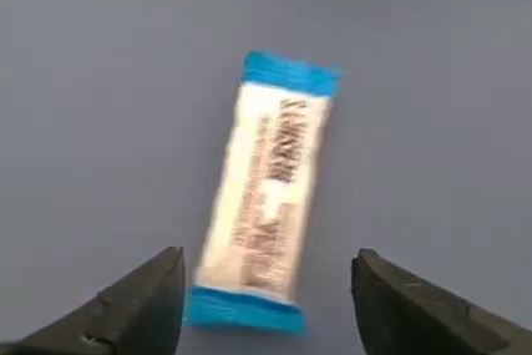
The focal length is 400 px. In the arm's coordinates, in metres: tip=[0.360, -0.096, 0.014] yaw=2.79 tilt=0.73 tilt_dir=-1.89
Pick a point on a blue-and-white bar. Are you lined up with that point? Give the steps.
Blue-and-white bar: pixel (268, 192)
Going straight down, the gripper lands at: (270, 270)
Gap right in the picture ≈ 0.000 m
Gap up in the picture ≈ 0.023 m
Picture right, in the arm's axes = (cos(yaw), sin(yaw)) = (cos(2.79), sin(2.79)) = (-0.939, 0.344)
Picture up, in the arm's axes = (-sin(yaw), cos(yaw)) = (-0.344, -0.939)
Move = gap right × picture right + gap up × picture up = 0.000 × (-0.939, 0.344) + 0.023 × (-0.344, -0.939) = (-0.008, -0.022) m
Goal = tip + move = (0.360, -0.096) + (-0.008, -0.022) = (0.352, -0.118) m
Length of the move = √((-0.008)² + (-0.022)²) = 0.023 m
Lined up (within 0.02 m)? 0.023 ≥ 0.02, so no
